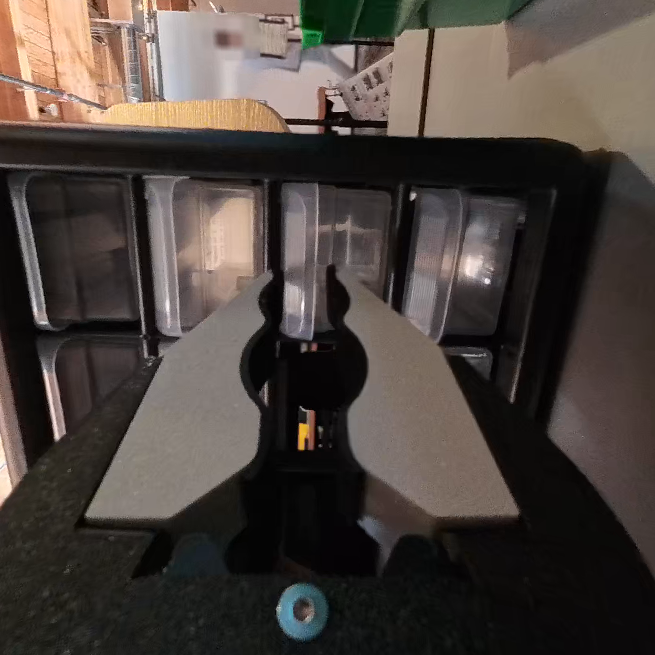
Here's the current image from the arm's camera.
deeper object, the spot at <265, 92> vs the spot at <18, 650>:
The spot at <265, 92>
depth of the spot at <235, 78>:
483.5 cm
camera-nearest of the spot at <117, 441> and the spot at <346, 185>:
The spot at <117, 441>
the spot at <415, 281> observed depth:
15.4 cm
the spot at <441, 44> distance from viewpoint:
31.9 cm
